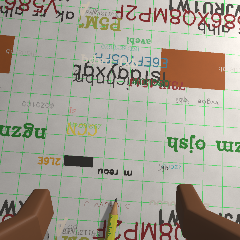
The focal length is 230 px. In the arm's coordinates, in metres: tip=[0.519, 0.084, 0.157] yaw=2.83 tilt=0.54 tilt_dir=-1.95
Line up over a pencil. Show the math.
Pencil: pixel (112, 222)
Going straight down, the gripper lands at: (119, 174)
Error right in the picture ≈ -0.009 m
Error up in the picture ≈ -0.053 m
Picture right, in the arm's axes = (cos(yaw), sin(yaw)) = (cos(2.83), sin(2.83)) = (-0.952, 0.307)
Picture up, in the arm's axes = (-sin(yaw), cos(yaw)) = (-0.307, -0.952)
Move = error right × picture right + error up × picture up = -0.009 × (-0.952, 0.307) + (-0.053) × (-0.307, -0.952) = (0.025, 0.048) m
Goal = tip + move = (0.519, 0.084) + (0.025, 0.048) = (0.544, 0.132) m
Distance to move = √(0.025² + 0.048²) = 0.054 m
Lined up before the move (within 0.02 m)? 0.054 ≥ 0.02, so no
